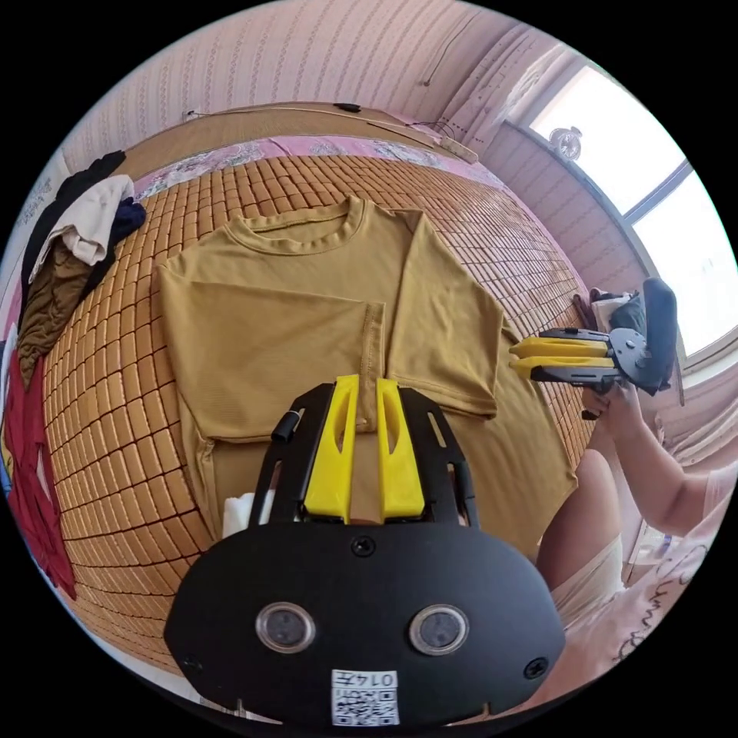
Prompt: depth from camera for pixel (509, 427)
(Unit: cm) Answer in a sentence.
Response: From the lens, pixel (509, 427) is about 24.1 cm away.

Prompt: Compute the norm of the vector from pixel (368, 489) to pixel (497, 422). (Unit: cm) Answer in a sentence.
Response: Between pixel (368, 489) and pixel (497, 422), the distance is 17.4 cm.

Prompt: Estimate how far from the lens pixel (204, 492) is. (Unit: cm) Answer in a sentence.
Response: From the lens, pixel (204, 492) is about 13.2 cm away.

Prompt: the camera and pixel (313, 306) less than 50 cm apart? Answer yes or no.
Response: Yes.

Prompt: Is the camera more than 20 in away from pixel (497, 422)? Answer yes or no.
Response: No.

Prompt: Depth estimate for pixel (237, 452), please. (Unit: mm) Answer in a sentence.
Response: The distance from the camera to pixel (237, 452) is 152 mm.

